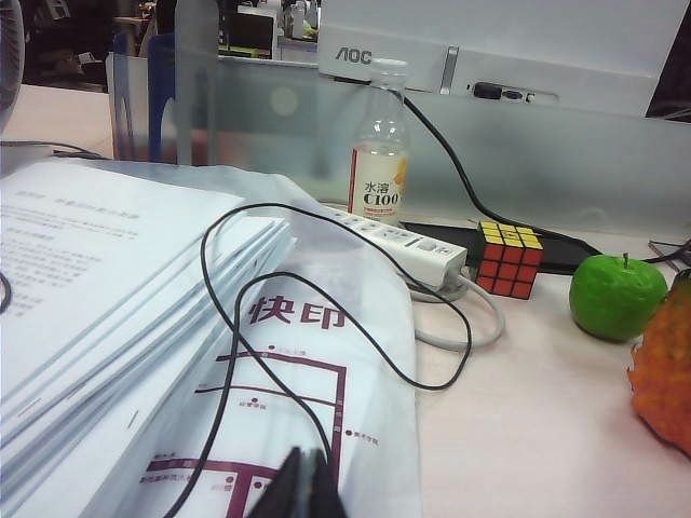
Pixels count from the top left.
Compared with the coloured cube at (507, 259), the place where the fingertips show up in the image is lower.
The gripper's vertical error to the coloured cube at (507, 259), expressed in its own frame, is 6.2 in down.
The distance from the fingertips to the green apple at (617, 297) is 16.0 in.
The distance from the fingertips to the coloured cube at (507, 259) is 16.9 in.
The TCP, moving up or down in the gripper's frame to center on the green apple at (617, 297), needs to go 6.1 in down.
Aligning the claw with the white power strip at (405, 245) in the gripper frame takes 2.2 in to the right and 5.7 in down.
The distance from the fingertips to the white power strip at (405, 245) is 15.8 in.
